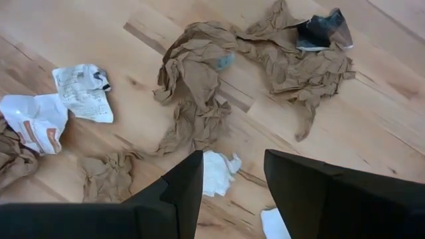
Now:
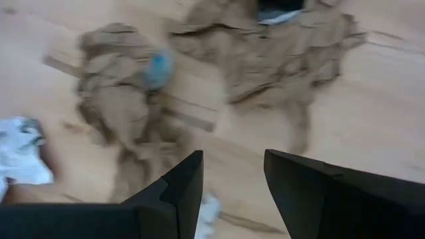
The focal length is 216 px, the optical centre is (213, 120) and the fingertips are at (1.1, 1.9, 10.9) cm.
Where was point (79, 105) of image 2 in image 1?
[160, 68]
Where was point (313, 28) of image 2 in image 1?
[331, 60]
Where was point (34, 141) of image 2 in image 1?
[104, 87]
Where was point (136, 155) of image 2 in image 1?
[193, 114]
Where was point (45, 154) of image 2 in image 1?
[109, 99]
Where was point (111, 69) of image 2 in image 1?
[201, 50]
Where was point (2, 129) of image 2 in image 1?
[80, 71]
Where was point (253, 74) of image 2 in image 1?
[290, 79]
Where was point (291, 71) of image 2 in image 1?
[314, 83]
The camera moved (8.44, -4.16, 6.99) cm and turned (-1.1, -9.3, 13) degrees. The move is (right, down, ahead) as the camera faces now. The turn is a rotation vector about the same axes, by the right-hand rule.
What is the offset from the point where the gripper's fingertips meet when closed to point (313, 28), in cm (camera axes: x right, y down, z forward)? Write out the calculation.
Match in image 1: (331, 60)
Lens distortion: small
Corrected for the turn = (331, 60) rotated by (1.1, 9.3, -13) degrees = (362, 17)
Parallax in x = 362 - 313 = 49 px
Pixels from centre = 362 - 213 = 149 px
Depth = (focal length * move right - pixels from centre * move ahead) / parallax = (216 * 8.44 - 149 * 6.99) / 49 = (1823.04 - 1041.51) / 49 = 781.53 / 49 = 15.9 cm
Right of the camera: about 7.5 cm
Down from the camera: about -6.9 cm
From the fingertips = (right, down, depth) - fingertips = (7.5, -6.9, 15.9) - (1.1, 1.9, 10.9) = (6.4, -8.8, 5.0) cm
Is that point where the fingertips would close? no
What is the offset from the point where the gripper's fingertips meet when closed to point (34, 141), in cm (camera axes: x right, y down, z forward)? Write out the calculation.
Match in image 1: (104, 87)
Lens distortion: small
Corrected for the turn = (104, 87) rotated by (1.1, 9.3, -13) degrees = (140, 105)
Parallax in x = 140 - 34 = 106 px
Pixels from centre = 140 - 213 = -73 px
Depth = (focal length * move right - pixels from centre * move ahead) / parallax = (216 * 8.44 - (-73) * 6.99) / 106 = (1823.04 - (-510.27)) / 106 = 2333.31 / 106 = 22.0 cm
Right of the camera: about -18.4 cm
Down from the camera: about 2.1 cm
From the fingertips = (right, down, depth) - fingertips = (-18.4, 2.1, 22.0) - (1.1, 1.9, 10.9) = (-19.5, 0.2, 11.1) cm
Is that point where the fingertips would close? no
